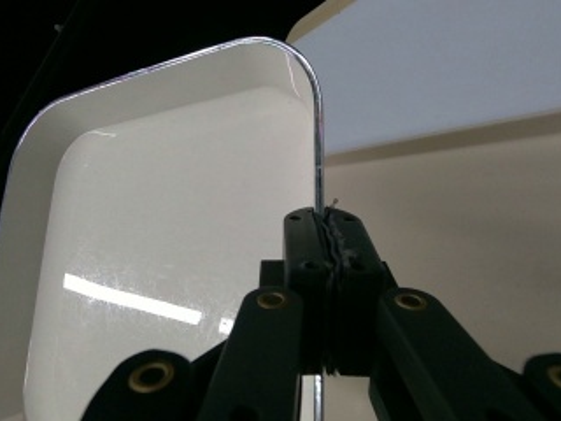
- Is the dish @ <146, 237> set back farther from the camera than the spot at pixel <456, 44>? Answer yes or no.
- No.
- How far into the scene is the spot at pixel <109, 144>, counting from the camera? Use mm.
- Roughly 232 millimetres.
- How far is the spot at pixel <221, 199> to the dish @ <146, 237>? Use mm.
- Roughly 50 millimetres.
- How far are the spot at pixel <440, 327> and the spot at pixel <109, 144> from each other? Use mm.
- Roughly 223 millimetres.
